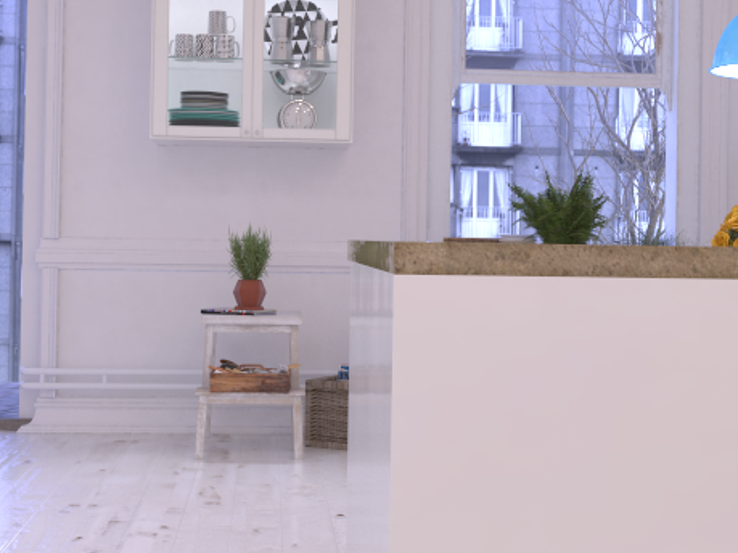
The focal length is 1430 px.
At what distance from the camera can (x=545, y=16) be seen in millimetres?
6409

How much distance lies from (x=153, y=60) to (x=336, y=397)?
1576 mm

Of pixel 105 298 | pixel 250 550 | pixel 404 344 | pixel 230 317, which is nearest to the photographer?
pixel 404 344

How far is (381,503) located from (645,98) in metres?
6.75

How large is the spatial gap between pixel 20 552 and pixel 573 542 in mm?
2229

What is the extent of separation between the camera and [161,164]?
6163 millimetres

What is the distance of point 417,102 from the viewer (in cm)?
623

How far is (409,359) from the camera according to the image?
1.96 m

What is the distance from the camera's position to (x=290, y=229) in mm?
6210

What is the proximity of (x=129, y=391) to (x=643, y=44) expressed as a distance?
277cm

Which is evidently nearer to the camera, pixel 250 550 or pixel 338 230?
pixel 250 550

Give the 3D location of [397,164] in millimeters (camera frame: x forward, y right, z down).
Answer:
(6233, 128, -491)

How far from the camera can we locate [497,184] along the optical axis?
31.6ft

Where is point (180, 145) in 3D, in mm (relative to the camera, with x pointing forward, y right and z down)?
(6167, -813, -568)

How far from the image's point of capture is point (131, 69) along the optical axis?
6140 millimetres

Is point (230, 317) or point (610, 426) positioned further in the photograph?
point (230, 317)

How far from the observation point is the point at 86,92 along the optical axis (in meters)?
6.13

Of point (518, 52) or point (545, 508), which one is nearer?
point (545, 508)

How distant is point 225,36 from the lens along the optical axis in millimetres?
5772

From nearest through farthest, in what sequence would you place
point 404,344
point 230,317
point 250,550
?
1. point 404,344
2. point 250,550
3. point 230,317

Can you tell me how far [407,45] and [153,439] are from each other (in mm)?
2006

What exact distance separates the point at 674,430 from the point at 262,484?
120 inches

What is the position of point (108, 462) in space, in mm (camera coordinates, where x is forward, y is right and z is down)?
(5343, -965, 687)
